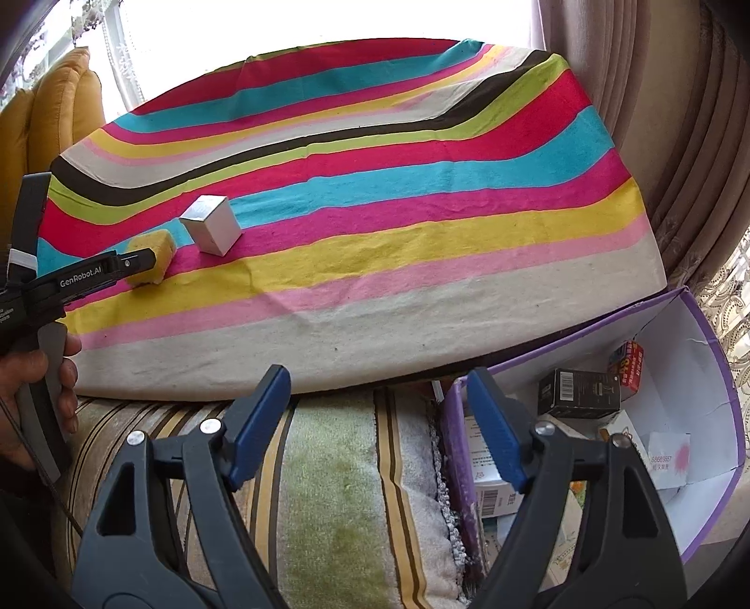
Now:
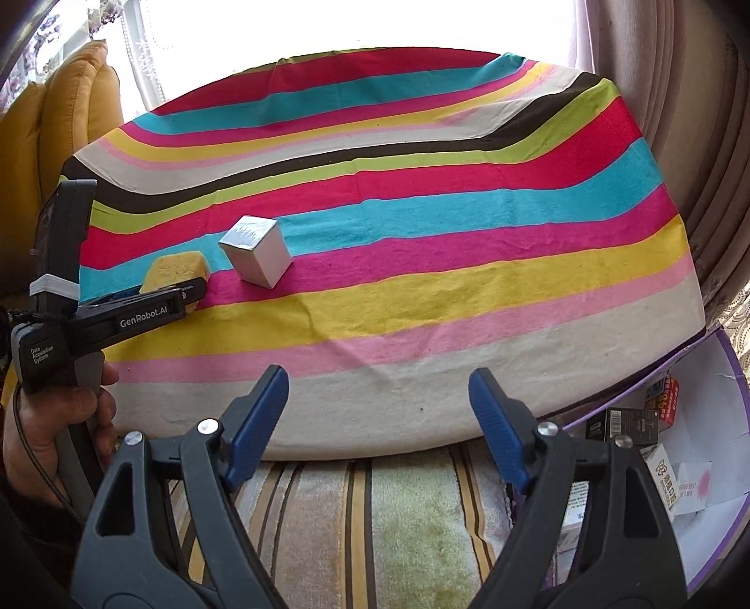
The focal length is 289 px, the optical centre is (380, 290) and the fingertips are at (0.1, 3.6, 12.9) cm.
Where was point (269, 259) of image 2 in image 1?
[220, 230]
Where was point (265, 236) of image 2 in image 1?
[215, 209]
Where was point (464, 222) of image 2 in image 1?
[398, 191]
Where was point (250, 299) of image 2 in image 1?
[205, 266]
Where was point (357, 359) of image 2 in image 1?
[285, 307]
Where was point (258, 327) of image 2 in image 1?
[210, 288]
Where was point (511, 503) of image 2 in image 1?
[442, 458]
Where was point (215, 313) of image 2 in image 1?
[177, 280]
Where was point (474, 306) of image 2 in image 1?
[395, 260]
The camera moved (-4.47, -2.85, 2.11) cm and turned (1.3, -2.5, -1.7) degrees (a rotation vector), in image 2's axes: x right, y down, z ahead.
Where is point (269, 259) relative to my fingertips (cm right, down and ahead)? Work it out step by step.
Same point in image 1: (220, 230)
Lens distortion: too large to triangulate
Depth by eye ≈ 20.6 cm
Right of the camera ≈ -8.4 cm
Down from the camera ≈ -2.3 cm
Offset = (right, down, depth) − fingertips = (-8.4, -2.3, 20.6) − (0.1, 3.6, 12.9) = (-8.5, -5.9, 7.7) cm
Between the fingers? no
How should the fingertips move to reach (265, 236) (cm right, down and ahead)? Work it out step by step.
Same point in image 1: (215, 209)
Lens distortion: too large to triangulate
Depth by eye ≈ 19.4 cm
Right of the camera ≈ -8.3 cm
Down from the camera ≈ -3.9 cm
Offset = (right, down, depth) − fingertips = (-8.3, -3.9, 19.4) − (0.1, 3.6, 12.9) = (-8.4, -7.5, 6.5) cm
Between the fingers? no
